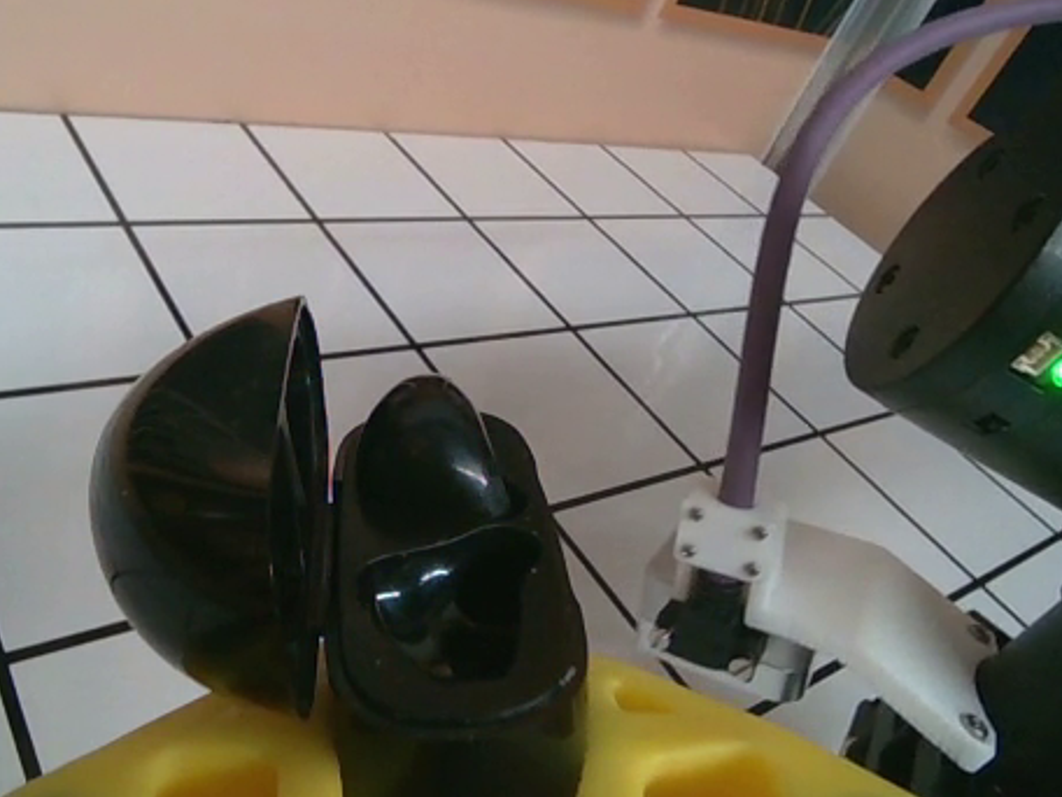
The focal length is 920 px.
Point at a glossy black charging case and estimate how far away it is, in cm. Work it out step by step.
Location: (418, 565)
Edge pixels: (160, 364), (578, 779)
Size in pixels = √((578 - 160)² + (779 - 364)²) = 589 px
Physical size ≈ 4.6 cm
Distance from the camera = focal length × physical size / size in pixels = 920 × 4.6 / 589 = 7.2 cm
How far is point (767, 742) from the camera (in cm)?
7.0
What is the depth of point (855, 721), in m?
0.250
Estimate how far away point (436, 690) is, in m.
0.065
